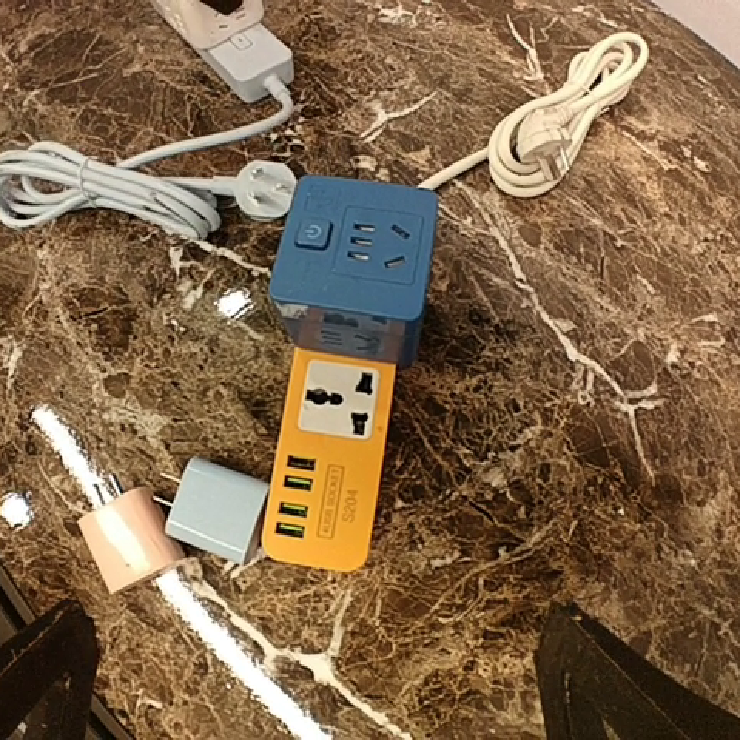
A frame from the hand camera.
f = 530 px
Input: From the camera's view, does the white adapter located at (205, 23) sit to the right or to the left of the orange power strip? Format: JSON
Output: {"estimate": "left"}
Input: Based on the image, should the gripper go right or left to line up with the blue cube socket? Format: JSON
Output: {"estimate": "right"}
Input: Is the orange power strip down or up from the blue cube socket, going by the image? Format: JSON
Output: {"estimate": "down"}
Input: What's the vertical direction in the image for the gripper to retreat from the white adapter? Format: JSON
Output: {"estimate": "down"}
